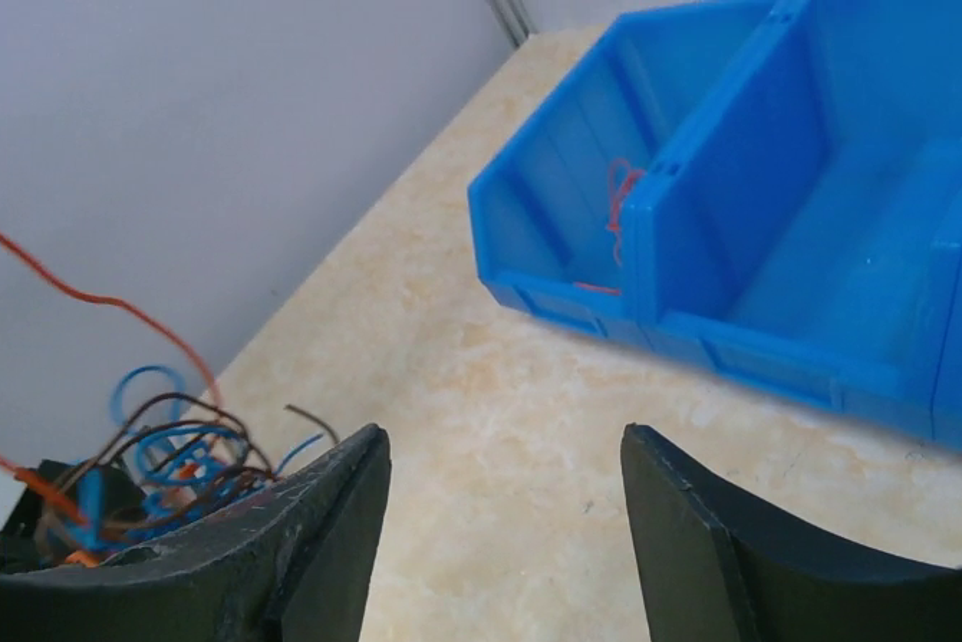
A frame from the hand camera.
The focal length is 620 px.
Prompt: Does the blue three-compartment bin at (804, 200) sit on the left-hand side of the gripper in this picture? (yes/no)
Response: No

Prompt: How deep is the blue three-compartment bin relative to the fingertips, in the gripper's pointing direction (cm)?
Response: 27 cm

